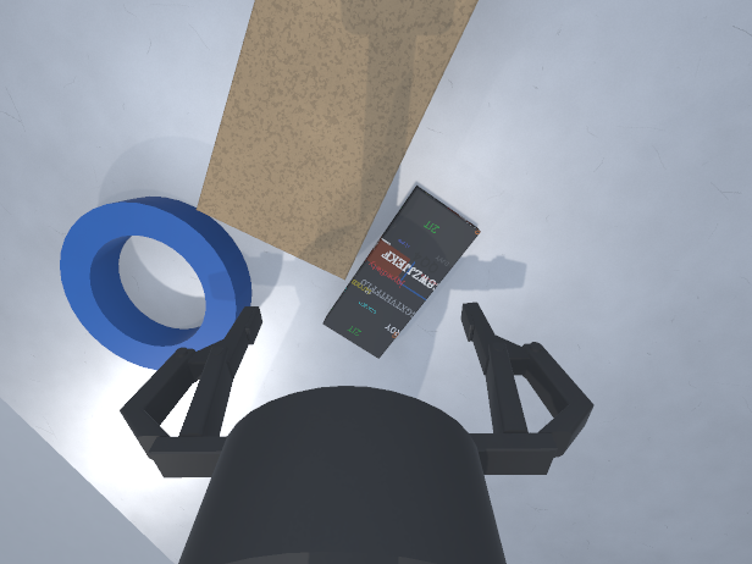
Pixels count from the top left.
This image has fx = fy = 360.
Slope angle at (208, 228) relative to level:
90°
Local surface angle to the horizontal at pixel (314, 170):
0°
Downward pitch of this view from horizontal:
68°
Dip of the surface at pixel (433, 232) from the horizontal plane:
0°
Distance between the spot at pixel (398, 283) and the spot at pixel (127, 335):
18.4 centimetres
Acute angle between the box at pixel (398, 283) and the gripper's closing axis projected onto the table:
55°
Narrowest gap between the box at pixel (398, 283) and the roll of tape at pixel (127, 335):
5.3 centimetres
